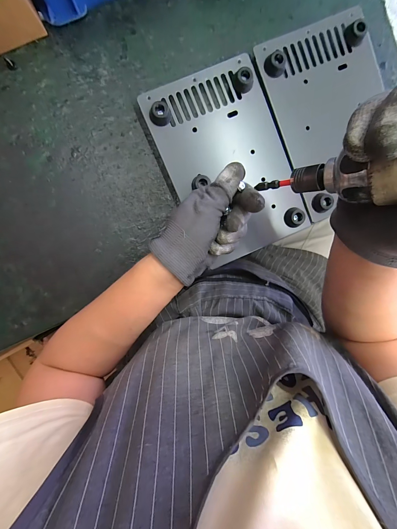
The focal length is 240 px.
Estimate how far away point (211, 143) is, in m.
0.30
